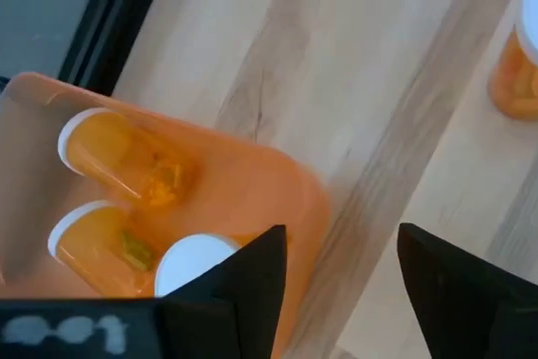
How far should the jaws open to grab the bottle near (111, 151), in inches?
1.6 in wide.
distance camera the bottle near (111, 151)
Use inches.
It's 7.4 in away.
